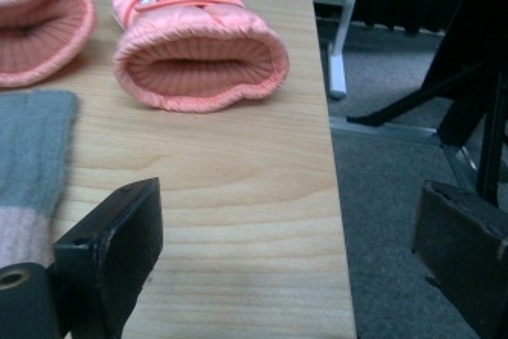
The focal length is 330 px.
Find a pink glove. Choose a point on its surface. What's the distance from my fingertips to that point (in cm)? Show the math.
Where the fingertips would meet: at (280, 208), depth ≈ 11.2 cm
Pink glove: at (202, 57), depth ≈ 18.6 cm
Ahead = object depth - fingertip depth = 18.6 - 11.2 = 7.4 cm
Right of the fingertips ≈ -3.8 cm
Down from the fingertips ≈ -8.0 cm
Total distance = sqrt(ahead^2 + right^2 + down^2) = sqrt(7.4^2 + (-3.8)^2 + (-8.0)^2) = 11.5 cm
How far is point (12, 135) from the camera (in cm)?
16.3
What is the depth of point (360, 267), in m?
0.838
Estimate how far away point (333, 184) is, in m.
0.171
